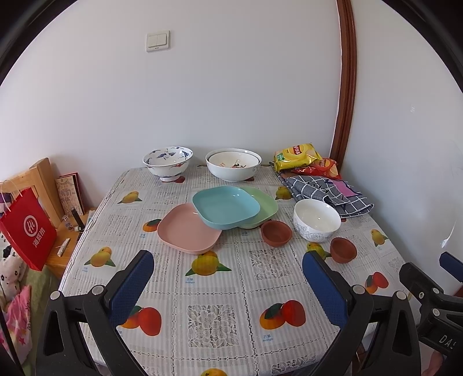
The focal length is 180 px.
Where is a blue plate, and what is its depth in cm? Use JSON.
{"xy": [226, 207], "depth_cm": 43.6}
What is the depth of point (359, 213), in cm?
45.5
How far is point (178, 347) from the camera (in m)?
0.20
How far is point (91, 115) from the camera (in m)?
0.52
